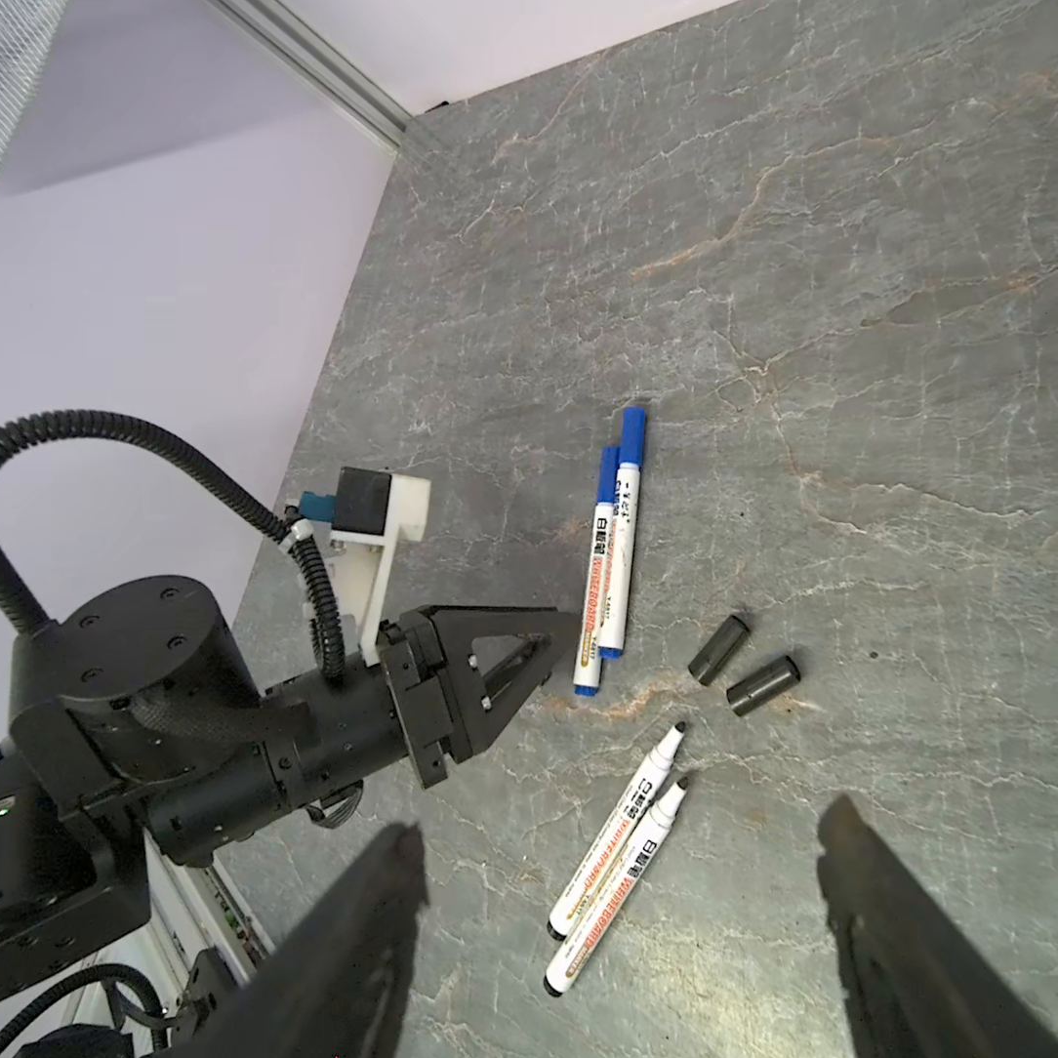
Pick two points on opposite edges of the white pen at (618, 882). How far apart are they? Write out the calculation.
Physical span: about 12.8 cm
Edge pixels: (549, 993), (686, 777)
Span in pixels = sqrt((686 - 549)^2 + (993 - 777)^2) = 256 px
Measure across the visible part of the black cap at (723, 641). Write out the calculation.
Physical span: about 3.6 cm
Edge pixels: (695, 678), (742, 619)
Span in pixels = sqrt((742 - 695)^2 + (678 - 619)^2) = 75 px
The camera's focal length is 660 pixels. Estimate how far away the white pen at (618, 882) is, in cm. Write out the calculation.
Distance from the camera = focal length * physical span / span in pixels = 660 * 12.8 / 256 = 33.0 cm
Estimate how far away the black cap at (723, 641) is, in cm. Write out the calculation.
Distance from the camera = focal length * physical span / span in pixels = 660 * 3.6 / 75 = 31.7 cm
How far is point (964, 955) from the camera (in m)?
0.068
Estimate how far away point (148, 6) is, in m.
0.580
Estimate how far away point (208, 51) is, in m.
0.615
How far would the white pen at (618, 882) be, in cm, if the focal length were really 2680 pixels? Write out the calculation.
Distance from the camera = focal length * physical span / span in pixels = 2680 * 12.8 / 256 = 134.0 cm
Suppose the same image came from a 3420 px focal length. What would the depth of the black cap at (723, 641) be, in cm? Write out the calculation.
Distance from the camera = focal length * physical span / span in pixels = 3420 * 3.6 / 75 = 164.2 cm
